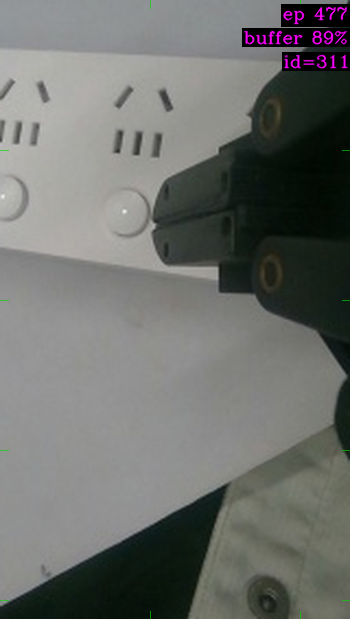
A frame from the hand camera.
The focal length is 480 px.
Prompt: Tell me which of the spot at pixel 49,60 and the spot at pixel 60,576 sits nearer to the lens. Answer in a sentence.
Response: Of the spot at pixel 49,60 and the spot at pixel 60,576, the shallower in depth is the spot at pixel 49,60.

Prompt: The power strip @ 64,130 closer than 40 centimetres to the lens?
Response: Yes.

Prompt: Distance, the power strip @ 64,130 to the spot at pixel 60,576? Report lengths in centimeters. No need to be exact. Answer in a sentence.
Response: The vector from the power strip @ 64,130 to the spot at pixel 60,576 has a length of 17 centimetres.

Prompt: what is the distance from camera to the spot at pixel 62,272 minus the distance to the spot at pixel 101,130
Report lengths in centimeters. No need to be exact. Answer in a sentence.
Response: With the spot at pixel 101,130 set to zero depth, the spot at pixel 62,272 sits at 4 centimetres.

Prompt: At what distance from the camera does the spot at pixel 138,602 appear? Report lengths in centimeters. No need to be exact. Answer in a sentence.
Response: The range from the camera to the spot at pixel 138,602 is 20 centimetres.

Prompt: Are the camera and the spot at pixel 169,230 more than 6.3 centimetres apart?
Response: Yes.

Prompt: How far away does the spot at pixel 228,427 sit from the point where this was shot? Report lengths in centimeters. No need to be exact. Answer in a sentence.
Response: The depth at the spot at pixel 228,427 is 17 centimetres.

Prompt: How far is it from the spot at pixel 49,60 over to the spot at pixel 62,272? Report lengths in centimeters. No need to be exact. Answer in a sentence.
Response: The distance from the spot at pixel 49,60 to the spot at pixel 62,272 is 8 centimetres.

